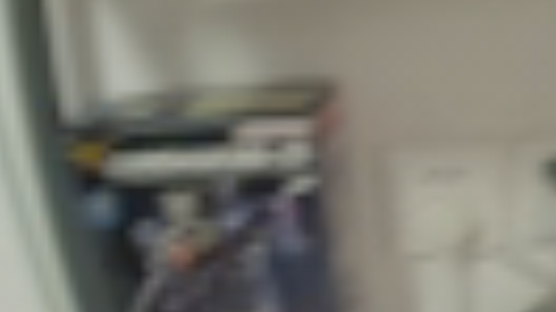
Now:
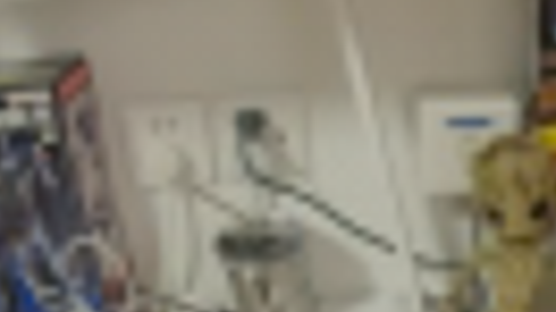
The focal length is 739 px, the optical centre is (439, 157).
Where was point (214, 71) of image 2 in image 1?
[525, 105]
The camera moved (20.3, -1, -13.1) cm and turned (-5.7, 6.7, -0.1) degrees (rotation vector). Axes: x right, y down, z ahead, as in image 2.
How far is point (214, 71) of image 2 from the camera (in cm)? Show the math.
Match in image 1: (525, 105)
Lens distortion: too large to triangulate
Estimated depth: about 66.6 cm
